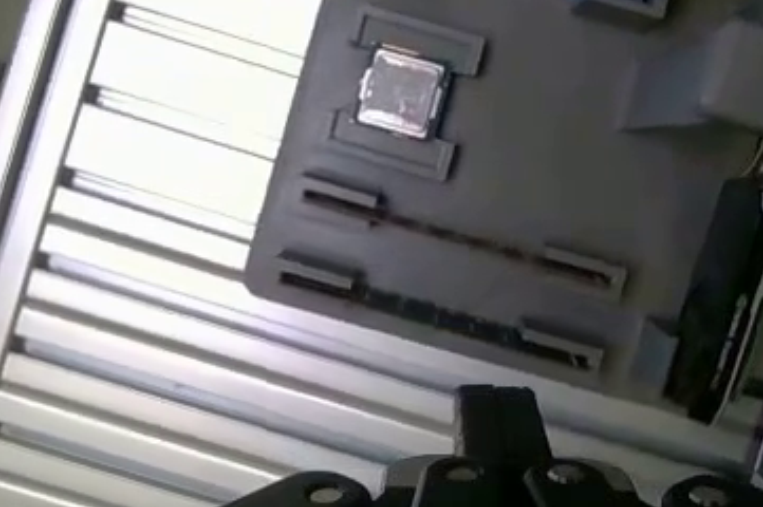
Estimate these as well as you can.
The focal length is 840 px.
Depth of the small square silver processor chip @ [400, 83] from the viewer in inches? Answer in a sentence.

The picture puts the small square silver processor chip @ [400, 83] at a depth of 14.0 in.

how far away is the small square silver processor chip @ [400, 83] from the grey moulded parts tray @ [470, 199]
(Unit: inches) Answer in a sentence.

distance from the grey moulded parts tray @ [470, 199] to the small square silver processor chip @ [400, 83] is roughly 2.4 in

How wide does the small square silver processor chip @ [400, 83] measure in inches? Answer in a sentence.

In reality, the small square silver processor chip @ [400, 83] is 1.3 in wide.

